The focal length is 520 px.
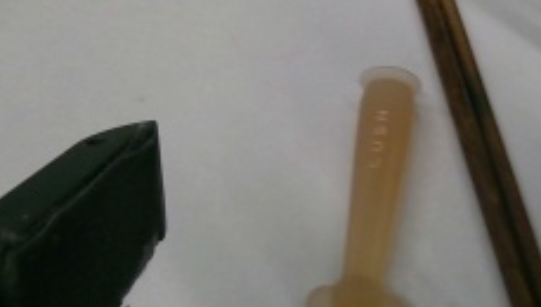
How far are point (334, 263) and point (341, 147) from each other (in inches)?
1.53

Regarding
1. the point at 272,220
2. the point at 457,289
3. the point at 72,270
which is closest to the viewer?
the point at 72,270

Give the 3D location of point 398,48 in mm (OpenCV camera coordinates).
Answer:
(48, -40, 187)

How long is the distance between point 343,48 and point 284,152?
0.159ft

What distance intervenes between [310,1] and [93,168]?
0.152m

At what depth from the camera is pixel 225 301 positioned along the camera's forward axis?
0.513 feet

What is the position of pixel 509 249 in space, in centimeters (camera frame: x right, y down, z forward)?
(6.9, 2.8, 14.2)

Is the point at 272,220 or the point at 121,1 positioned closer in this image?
the point at 272,220

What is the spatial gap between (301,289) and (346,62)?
0.083 metres

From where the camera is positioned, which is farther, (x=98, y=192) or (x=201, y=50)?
(x=201, y=50)

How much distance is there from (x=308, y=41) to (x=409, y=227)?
8.3 centimetres

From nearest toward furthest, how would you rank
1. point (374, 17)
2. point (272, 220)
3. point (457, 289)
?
point (457, 289), point (272, 220), point (374, 17)

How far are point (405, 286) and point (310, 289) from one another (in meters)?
0.027

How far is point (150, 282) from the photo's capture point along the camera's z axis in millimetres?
164

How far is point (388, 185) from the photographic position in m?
0.150

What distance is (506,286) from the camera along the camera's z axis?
140 millimetres

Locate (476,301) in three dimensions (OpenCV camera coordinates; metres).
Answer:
(0.058, 0.042, 0.142)

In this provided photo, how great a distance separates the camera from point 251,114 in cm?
18.6

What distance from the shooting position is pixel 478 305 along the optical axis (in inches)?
5.56

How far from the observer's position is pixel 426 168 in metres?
0.164

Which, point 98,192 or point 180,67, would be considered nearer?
point 98,192

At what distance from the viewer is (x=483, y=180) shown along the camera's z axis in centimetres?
15.4

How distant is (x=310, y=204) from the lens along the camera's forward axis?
16.5 cm
